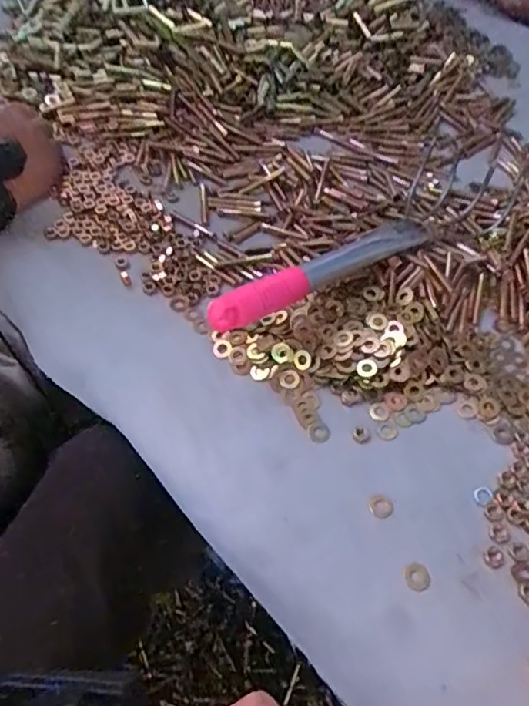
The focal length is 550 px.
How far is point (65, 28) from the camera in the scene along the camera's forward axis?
2.612 ft

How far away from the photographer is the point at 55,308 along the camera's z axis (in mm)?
574

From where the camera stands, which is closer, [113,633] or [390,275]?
[390,275]

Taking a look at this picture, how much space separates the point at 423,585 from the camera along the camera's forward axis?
37.1cm

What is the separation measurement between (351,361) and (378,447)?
0.075m

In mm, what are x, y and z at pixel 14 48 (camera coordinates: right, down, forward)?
(-379, -461, 849)

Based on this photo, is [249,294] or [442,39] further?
[442,39]

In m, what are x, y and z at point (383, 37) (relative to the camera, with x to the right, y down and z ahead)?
(0.164, -0.437, 0.756)

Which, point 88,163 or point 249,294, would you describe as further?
point 88,163

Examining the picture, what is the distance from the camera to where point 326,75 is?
71.2 centimetres

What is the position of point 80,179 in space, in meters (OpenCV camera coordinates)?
(-0.212, -0.201, 0.644)

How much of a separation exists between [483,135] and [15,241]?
0.571 m

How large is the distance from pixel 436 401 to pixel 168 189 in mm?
388

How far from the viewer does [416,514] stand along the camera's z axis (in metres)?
0.403

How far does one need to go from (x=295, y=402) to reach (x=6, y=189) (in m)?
0.398

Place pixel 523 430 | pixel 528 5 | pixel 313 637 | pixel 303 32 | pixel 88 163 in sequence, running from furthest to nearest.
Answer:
pixel 528 5
pixel 303 32
pixel 88 163
pixel 523 430
pixel 313 637

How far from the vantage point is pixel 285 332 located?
0.494 metres

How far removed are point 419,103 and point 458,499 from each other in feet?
1.748

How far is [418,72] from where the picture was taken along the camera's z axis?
73.8cm

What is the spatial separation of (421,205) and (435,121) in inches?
6.43

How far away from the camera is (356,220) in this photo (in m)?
0.575

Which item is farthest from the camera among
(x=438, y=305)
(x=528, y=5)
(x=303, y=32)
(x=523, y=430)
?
(x=528, y=5)

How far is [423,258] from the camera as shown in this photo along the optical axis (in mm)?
528
